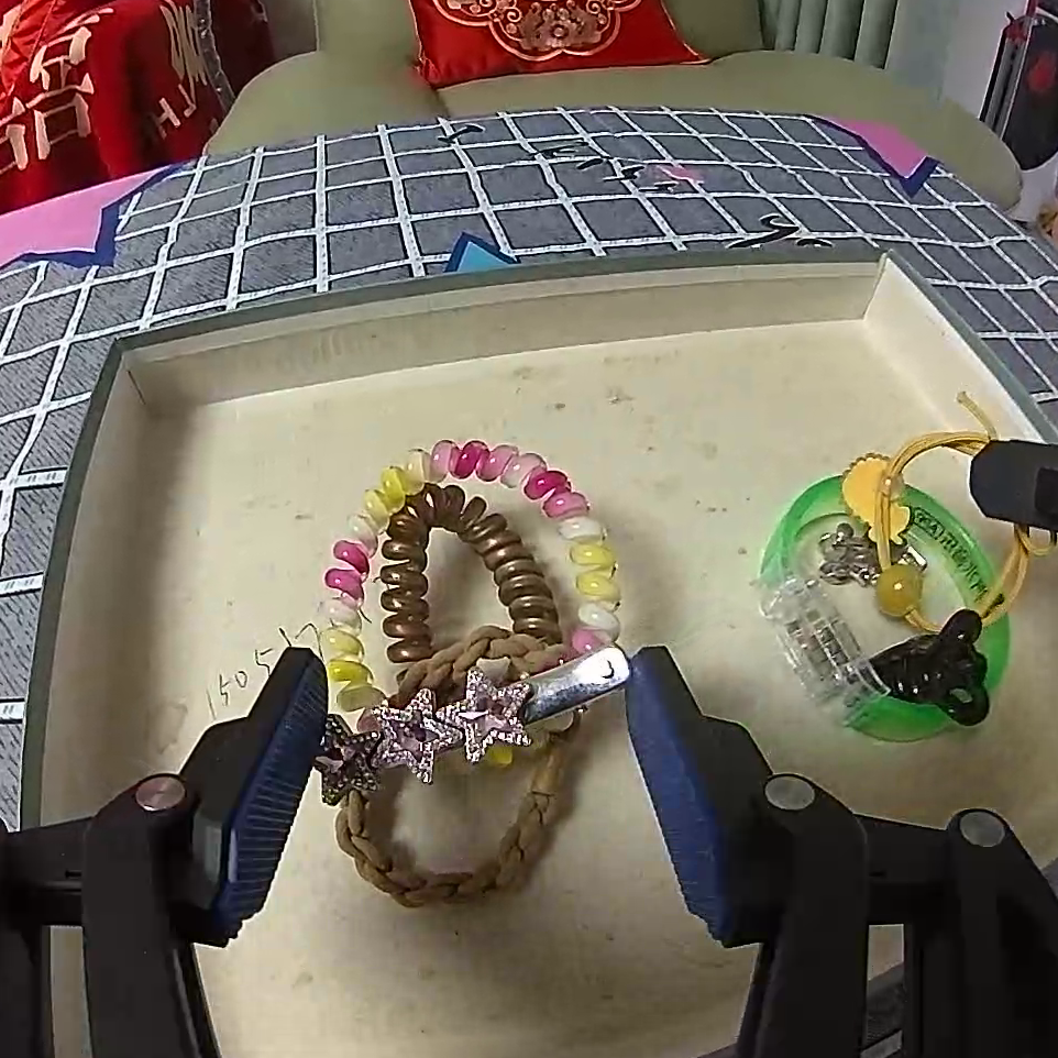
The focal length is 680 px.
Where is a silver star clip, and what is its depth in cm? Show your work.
Position in the image: (483, 715)
Edges: (449, 724), (526, 698)
Size in the image = sqrt((526 - 449)**2 + (724 - 698)**2) = 81 px
Actual size ~ 1.5 cm
Distance = focal length * actual size / size in the image = 680 * 1.5 / 81 = 12.6 cm
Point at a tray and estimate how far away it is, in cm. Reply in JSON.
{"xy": [691, 393], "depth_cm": 21.5}
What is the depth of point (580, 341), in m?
0.229
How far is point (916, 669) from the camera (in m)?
0.128
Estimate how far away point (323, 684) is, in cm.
11.5
